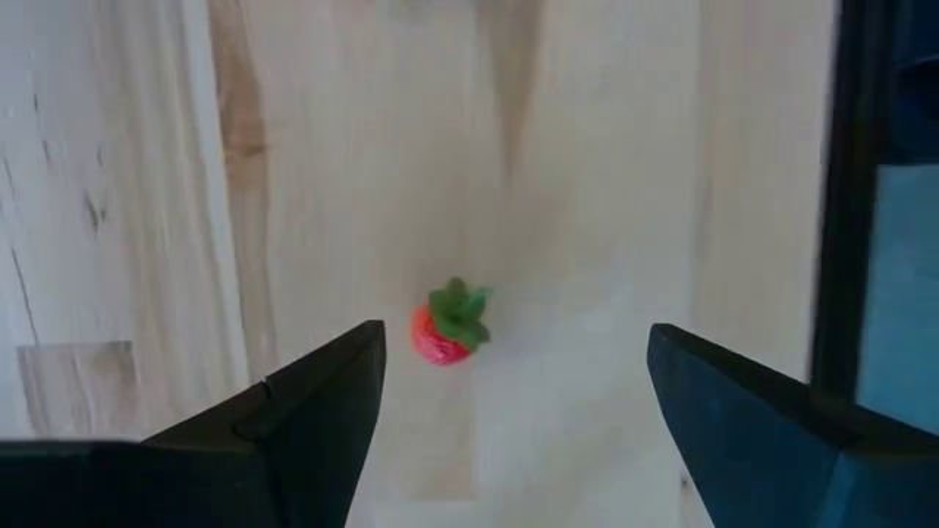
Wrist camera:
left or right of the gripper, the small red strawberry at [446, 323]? Left
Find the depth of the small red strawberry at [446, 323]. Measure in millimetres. 169 millimeters
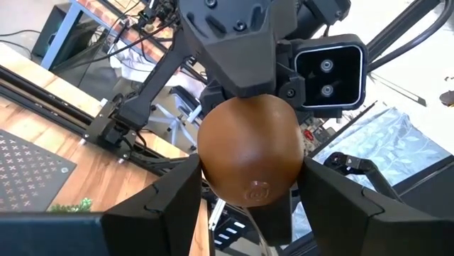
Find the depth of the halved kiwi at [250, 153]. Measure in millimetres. 90 millimeters
